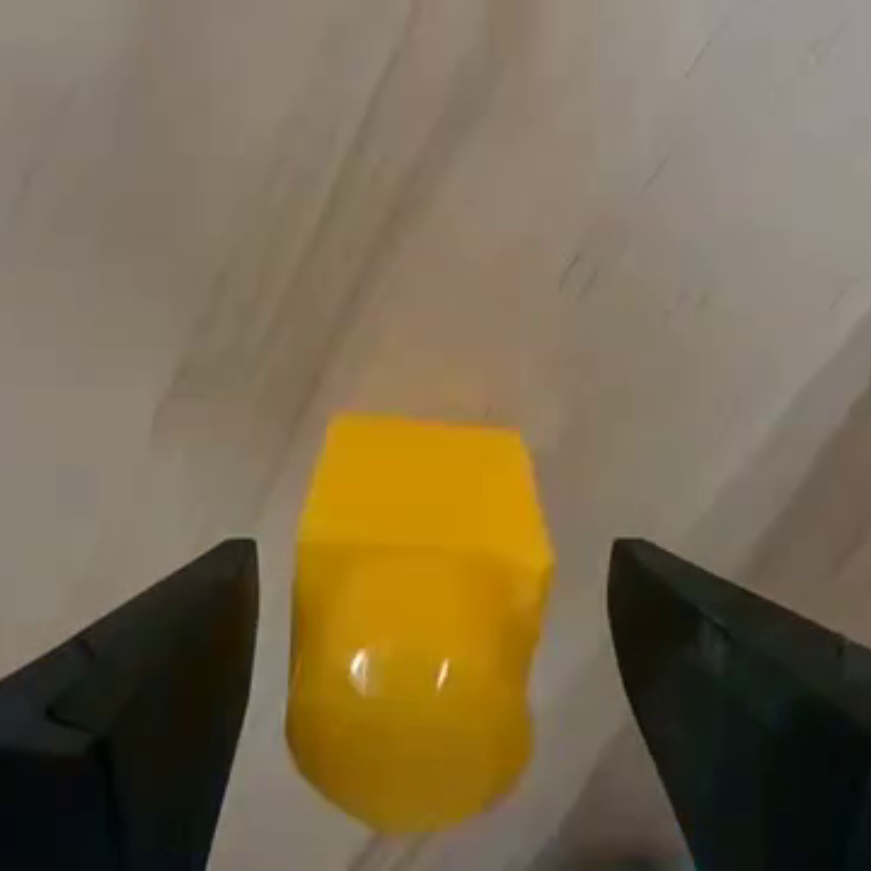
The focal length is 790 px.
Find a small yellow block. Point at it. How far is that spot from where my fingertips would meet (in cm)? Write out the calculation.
Where the fingertips would meet: pixel (443, 579), depth ≈ 11.0 cm
Small yellow block: pixel (414, 615), depth ≈ 8.5 cm
Forward = object depth − fingertip depth = 8.5 − 11.0 = -2.5 cm
Right of the fingertips ≈ -0.5 cm
Down from the fingertips ≈ 0.0 cm
Distance = √(forward² + right² + down²) = √((-2.5)² + (-0.5)² + 0.0²) = 2.5 cm
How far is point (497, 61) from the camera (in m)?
0.105
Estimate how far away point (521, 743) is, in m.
0.088
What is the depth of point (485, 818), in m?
0.160
